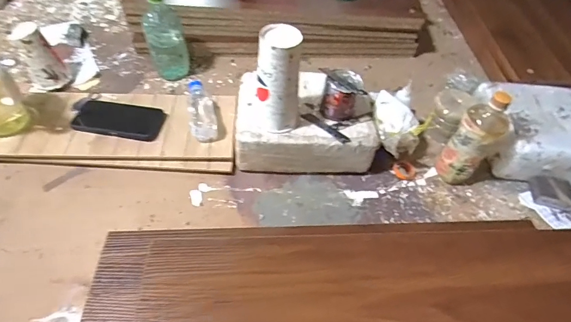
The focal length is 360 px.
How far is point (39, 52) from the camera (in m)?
0.75
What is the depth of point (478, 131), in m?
0.63
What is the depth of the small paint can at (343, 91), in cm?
66.9
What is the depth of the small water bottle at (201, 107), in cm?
75.2
